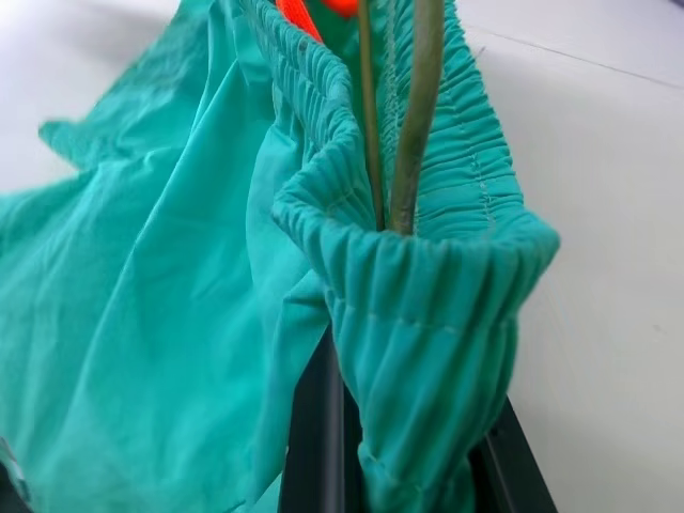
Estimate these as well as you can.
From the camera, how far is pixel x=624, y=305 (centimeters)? Roughly 20.7 cm from the viewpoint.
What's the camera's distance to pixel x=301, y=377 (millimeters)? About 67 mm.
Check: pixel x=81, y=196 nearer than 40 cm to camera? Yes
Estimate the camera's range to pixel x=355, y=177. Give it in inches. The depth is 2.8 in.
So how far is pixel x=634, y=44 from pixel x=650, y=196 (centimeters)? Best guess: 14.5 cm.
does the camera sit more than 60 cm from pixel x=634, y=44 No
